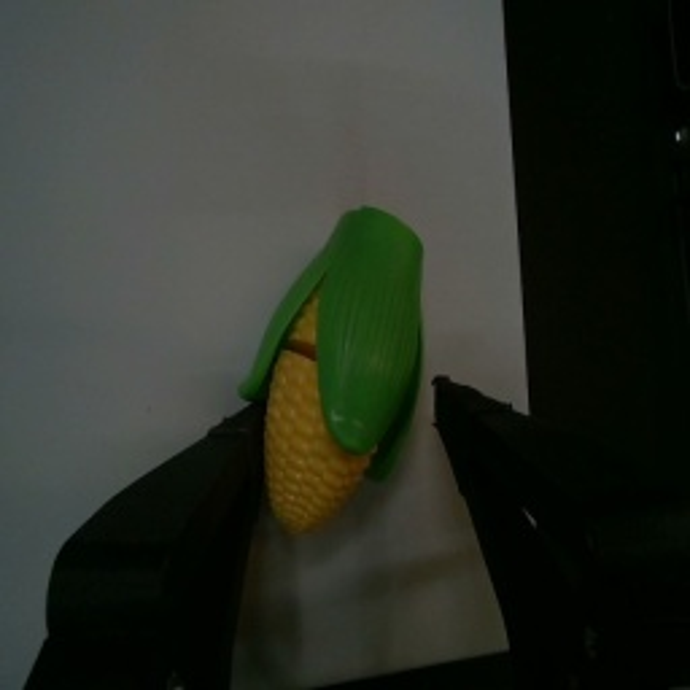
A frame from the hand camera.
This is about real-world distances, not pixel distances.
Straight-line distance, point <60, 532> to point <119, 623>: 8 cm.
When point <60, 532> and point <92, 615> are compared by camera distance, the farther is point <60, 532>.
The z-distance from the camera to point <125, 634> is 7 cm.
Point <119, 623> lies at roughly 7 cm from the camera.
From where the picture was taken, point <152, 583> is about 7 cm away.
